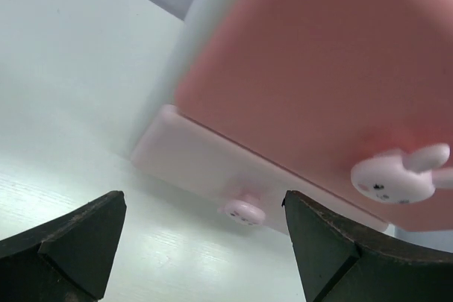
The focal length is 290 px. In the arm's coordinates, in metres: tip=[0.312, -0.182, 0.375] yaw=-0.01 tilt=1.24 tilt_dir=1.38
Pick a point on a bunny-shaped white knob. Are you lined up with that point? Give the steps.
Bunny-shaped white knob: at (394, 178)
Where the gripper would land if lowered straight down: (109, 238)
Offset right in the picture ≈ 0.121 m
Offset up in the picture ≈ 0.016 m
Picture right, in the arm's axes = (cos(yaw), sin(yaw)) = (cos(-0.01), sin(-0.01)) = (1.000, -0.010)
Picture up, in the arm's axes = (-sin(yaw), cos(yaw)) = (0.010, 1.000)
Move = offset right * picture right + offset up * picture up = 0.121 * (1.000, -0.010) + 0.016 * (0.010, 1.000) = (0.121, 0.015) m
Target = tip + move = (0.312, -0.182) + (0.121, 0.015) = (0.433, -0.167) m
Distance to move = sqrt(0.121^2 + 0.015^2) = 0.122 m
Lined up (within 0.02 m)? 0.122 >= 0.02, so no
